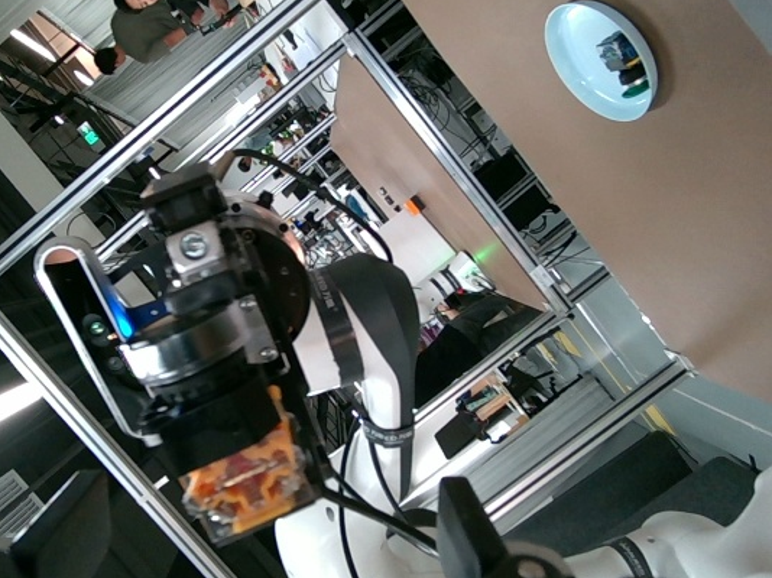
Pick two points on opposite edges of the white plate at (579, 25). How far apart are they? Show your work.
True size ≈ 18.0 cm
Edge pixels: (553, 10), (649, 106)
Size in the image = √((649 − 553)² + (106 − 10)²) = 136 px
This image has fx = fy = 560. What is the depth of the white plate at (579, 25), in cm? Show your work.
Distance = focal length × true size ÷ size in the image = 560 × 18.0 ÷ 136 = 74.1 cm
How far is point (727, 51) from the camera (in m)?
0.574
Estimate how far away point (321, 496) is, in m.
0.184
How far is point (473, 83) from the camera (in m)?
1.179
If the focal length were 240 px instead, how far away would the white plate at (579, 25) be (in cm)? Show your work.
Distance = focal length × true size ÷ size in the image = 240 × 18.0 ÷ 136 = 31.8 cm
